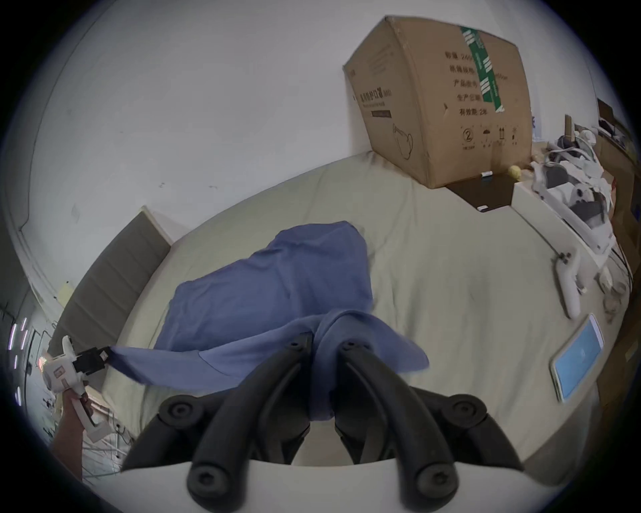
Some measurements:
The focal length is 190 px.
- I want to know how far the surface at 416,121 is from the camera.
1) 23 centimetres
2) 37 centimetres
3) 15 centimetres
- 2
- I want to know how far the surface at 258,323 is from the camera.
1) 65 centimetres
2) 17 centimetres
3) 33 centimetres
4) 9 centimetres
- 3
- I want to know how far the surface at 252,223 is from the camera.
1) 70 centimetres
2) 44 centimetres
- 1
